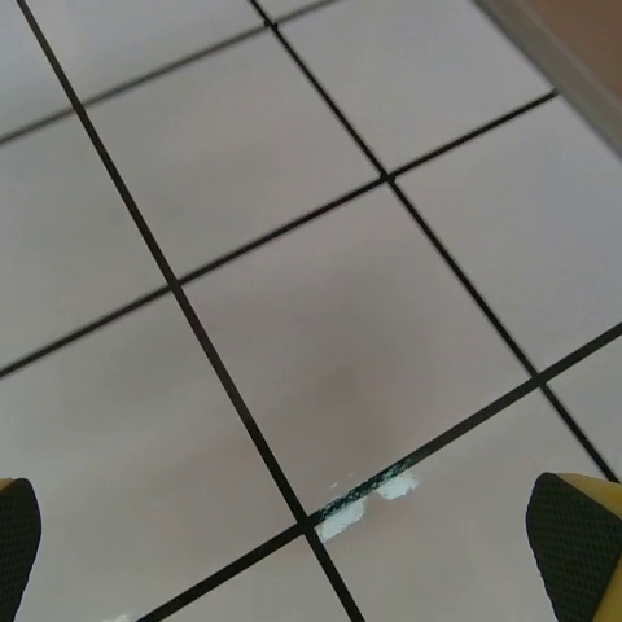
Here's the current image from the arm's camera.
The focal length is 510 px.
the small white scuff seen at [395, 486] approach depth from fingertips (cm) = 6.4
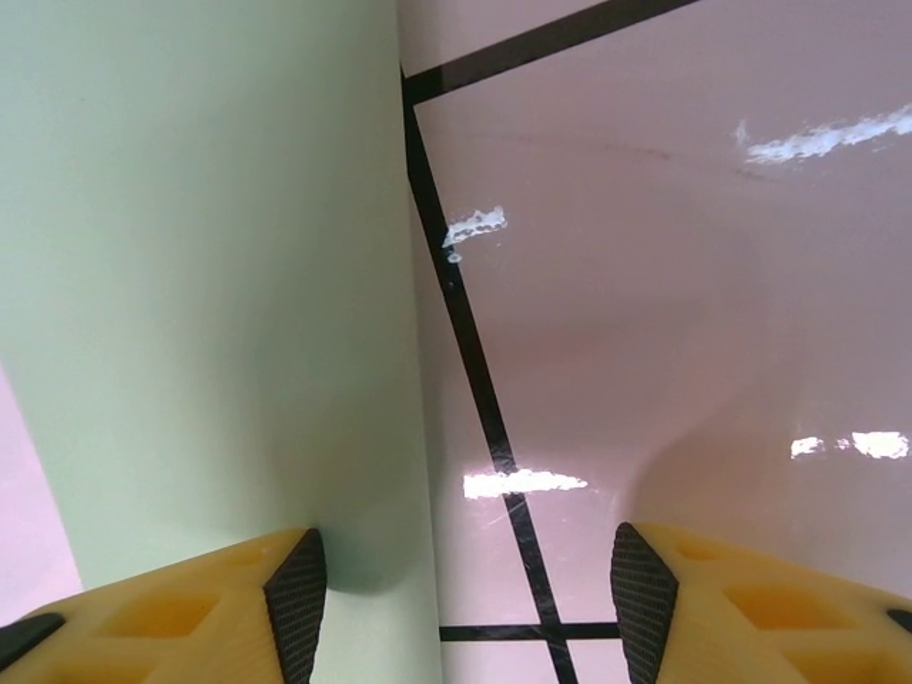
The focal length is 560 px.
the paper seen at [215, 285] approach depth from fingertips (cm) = 2.5
